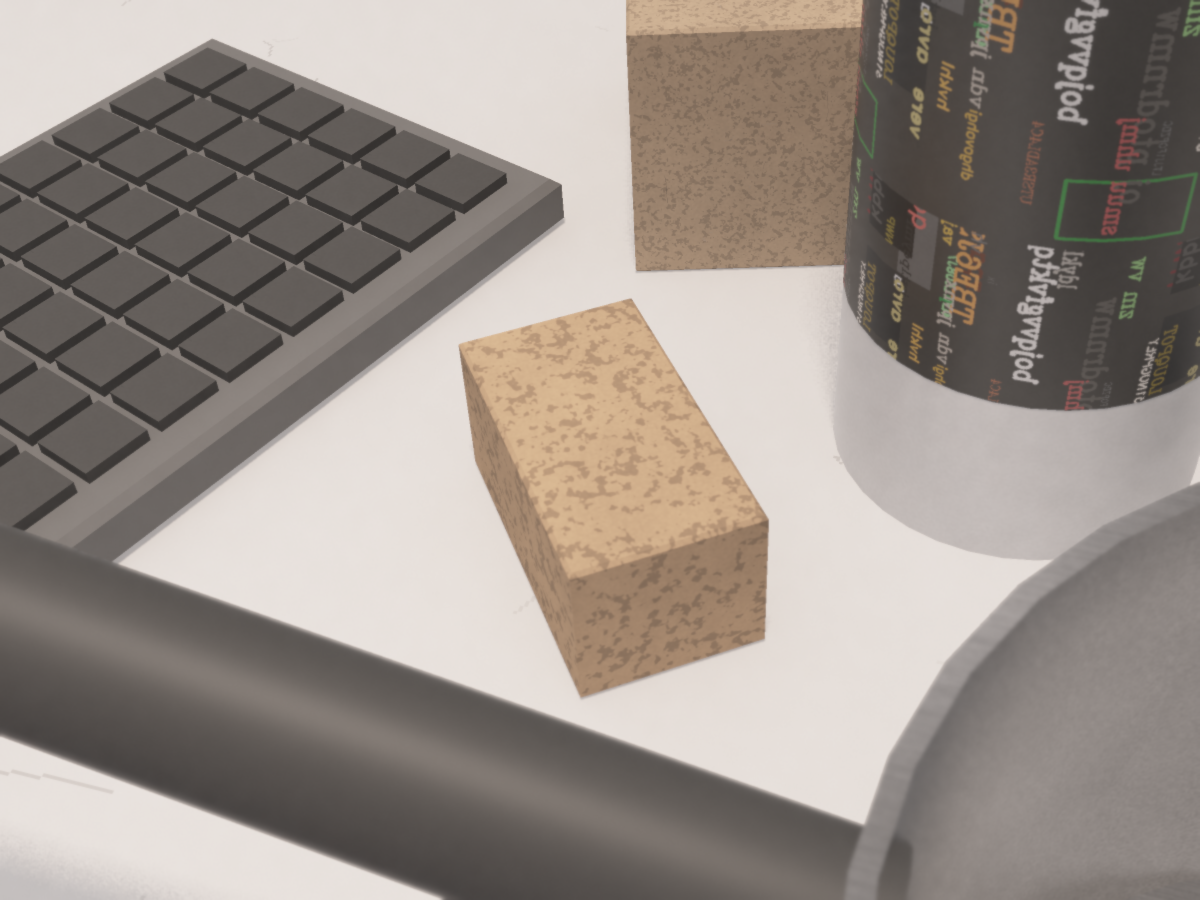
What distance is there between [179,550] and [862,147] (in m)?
0.16

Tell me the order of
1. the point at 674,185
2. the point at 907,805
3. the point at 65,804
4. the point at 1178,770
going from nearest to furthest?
the point at 907,805 < the point at 1178,770 < the point at 65,804 < the point at 674,185

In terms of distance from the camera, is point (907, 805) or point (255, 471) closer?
point (907, 805)

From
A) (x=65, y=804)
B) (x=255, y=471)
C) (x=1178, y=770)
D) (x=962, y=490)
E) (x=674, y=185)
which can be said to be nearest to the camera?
(x=1178, y=770)

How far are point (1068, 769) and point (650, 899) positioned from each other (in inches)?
3.34

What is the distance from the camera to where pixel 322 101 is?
41.9cm

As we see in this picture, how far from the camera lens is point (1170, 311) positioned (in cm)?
27.2

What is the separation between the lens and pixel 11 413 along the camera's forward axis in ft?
1.10

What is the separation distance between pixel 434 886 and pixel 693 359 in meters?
0.21

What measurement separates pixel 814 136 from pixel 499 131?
110 millimetres

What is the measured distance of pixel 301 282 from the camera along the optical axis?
0.36m

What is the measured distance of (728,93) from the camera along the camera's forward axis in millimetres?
352

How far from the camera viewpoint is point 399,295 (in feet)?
1.19

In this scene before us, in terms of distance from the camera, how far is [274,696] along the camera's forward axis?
0.16 metres

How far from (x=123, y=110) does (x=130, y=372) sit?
0.360ft

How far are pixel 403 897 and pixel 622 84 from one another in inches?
10.26

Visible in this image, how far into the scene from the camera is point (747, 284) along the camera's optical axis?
38.1cm

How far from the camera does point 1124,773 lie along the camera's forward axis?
0.23 meters

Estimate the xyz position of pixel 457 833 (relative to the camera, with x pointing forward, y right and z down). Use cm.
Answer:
(16.0, -1.4, 3.9)

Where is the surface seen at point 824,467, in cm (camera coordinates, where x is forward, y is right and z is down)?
(33.4, 4.7, 0.4)

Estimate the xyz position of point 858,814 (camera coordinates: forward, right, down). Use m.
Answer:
(0.273, 0.045, 0.063)

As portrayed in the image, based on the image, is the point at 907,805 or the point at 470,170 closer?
the point at 907,805
